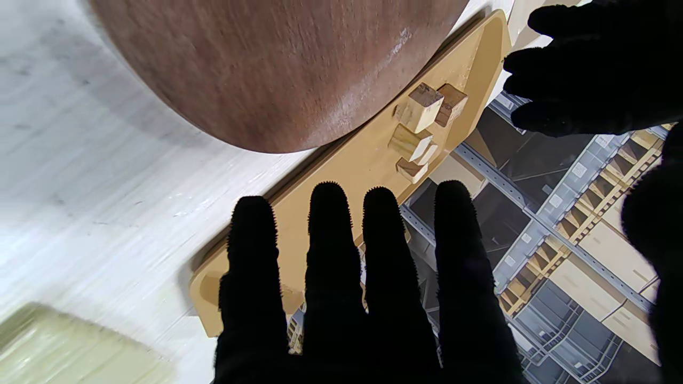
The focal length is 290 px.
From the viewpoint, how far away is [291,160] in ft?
0.607

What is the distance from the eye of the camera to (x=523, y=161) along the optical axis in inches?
20.65

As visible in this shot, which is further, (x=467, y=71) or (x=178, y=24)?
(x=467, y=71)

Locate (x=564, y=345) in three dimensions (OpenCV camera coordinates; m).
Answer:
(0.342, 0.244, 0.454)

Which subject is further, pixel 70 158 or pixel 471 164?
pixel 471 164

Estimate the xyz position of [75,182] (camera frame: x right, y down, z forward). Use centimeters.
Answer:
(-9.7, -0.3, 10.3)

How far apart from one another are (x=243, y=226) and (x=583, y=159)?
1.991 feet

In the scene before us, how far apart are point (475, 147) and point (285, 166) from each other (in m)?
0.463

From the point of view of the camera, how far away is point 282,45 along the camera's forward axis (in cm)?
11.2

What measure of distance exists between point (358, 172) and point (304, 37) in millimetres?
166

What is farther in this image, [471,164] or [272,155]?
[471,164]

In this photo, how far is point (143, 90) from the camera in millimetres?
100

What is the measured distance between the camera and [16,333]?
0.119 m

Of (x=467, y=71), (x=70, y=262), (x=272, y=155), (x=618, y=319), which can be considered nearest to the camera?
(x=70, y=262)

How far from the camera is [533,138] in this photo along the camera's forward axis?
52.8cm

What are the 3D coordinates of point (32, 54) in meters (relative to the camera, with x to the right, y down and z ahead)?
(-0.083, -0.036, 0.075)

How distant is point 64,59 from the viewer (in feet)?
0.264

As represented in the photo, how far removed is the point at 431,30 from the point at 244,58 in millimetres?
131

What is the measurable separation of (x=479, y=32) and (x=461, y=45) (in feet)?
0.128

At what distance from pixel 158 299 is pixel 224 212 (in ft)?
0.228

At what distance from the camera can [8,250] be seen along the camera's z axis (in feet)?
0.329

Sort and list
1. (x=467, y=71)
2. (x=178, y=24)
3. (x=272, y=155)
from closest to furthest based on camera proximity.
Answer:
(x=178, y=24) → (x=272, y=155) → (x=467, y=71)

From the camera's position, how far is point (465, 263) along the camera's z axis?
9.7 centimetres
